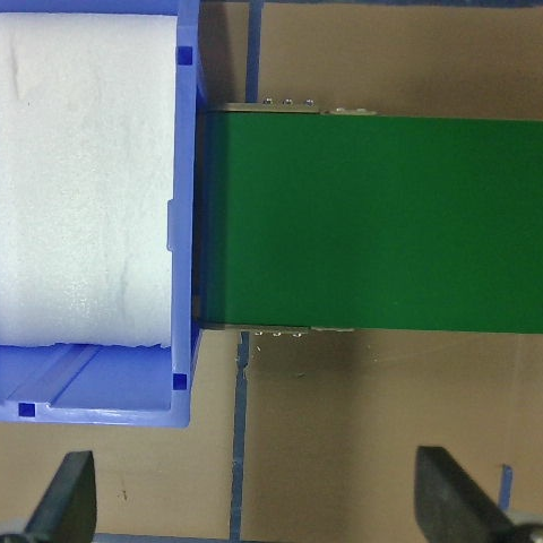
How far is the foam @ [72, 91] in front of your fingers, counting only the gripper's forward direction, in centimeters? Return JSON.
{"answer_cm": 25.4}
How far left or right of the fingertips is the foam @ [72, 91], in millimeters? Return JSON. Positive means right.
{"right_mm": -116}
